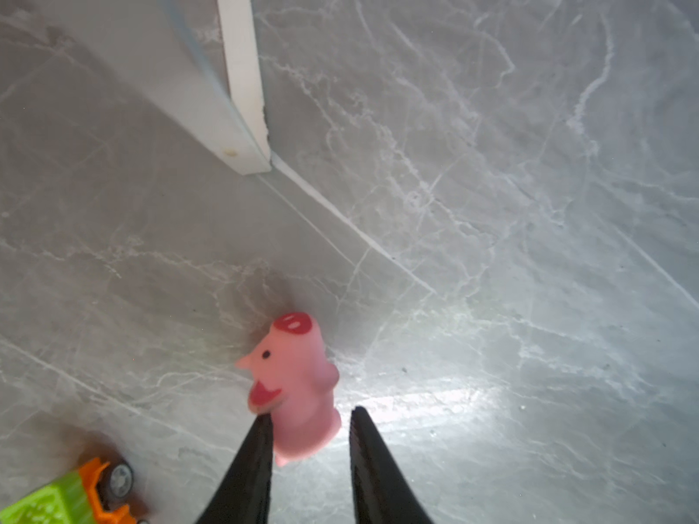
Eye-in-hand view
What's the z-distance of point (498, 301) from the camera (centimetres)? It's 13 centimetres away.
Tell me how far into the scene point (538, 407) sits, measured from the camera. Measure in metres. Looks like 0.14 metres.
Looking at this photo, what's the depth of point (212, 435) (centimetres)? Roughly 12 centimetres from the viewpoint.
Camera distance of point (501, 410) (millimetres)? It's 140 millimetres away.
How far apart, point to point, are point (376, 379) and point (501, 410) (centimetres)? Roughly 6 centimetres.
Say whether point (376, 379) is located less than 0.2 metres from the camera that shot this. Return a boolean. true
